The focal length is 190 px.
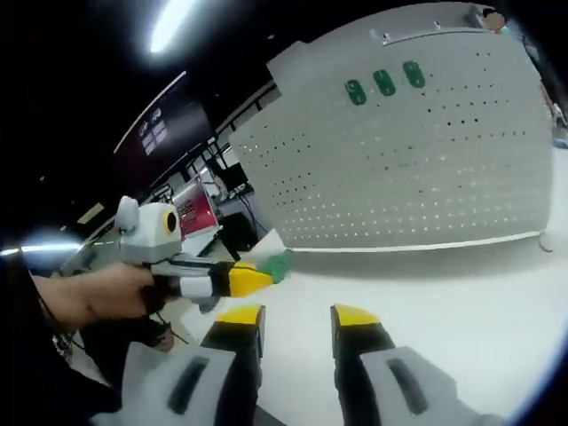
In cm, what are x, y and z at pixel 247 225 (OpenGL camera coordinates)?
(-68.6, -11.5, -261.0)

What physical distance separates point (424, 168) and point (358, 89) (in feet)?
0.536

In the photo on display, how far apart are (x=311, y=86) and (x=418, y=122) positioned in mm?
185

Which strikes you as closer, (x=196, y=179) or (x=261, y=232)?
(x=196, y=179)

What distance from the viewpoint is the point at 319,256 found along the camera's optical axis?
18.44 inches

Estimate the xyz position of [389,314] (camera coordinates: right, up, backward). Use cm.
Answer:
(14.5, -15.0, -23.6)

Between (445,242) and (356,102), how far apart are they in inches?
11.94

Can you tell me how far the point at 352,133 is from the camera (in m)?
0.281

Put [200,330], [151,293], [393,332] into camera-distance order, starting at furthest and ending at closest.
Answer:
[200,330], [393,332], [151,293]

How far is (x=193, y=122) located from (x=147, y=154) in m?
0.287

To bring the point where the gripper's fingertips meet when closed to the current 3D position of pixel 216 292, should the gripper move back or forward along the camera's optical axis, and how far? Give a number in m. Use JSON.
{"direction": "forward", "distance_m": 0.036}

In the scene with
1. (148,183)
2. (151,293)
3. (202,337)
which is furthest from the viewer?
(148,183)

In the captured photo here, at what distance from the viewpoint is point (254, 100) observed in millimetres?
3453

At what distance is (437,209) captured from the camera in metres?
0.260

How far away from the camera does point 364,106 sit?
0.244m

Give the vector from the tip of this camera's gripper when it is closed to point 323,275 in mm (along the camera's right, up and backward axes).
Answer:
(51, -72, -270)

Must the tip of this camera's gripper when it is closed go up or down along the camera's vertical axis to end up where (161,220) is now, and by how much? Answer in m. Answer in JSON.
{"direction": "up", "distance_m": 0.052}

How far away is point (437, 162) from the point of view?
0.733 feet

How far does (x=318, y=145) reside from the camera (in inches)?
12.92

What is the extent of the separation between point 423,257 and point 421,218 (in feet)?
0.255

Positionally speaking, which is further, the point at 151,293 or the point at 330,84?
the point at 330,84

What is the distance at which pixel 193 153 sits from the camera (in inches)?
23.67

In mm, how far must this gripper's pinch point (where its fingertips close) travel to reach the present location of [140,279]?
174

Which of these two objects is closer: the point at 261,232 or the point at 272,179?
the point at 272,179

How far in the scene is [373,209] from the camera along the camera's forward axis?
0.337 meters

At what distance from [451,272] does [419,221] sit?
0.114 meters

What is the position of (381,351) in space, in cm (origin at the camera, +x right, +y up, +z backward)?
(3.0, -4.7, -4.8)
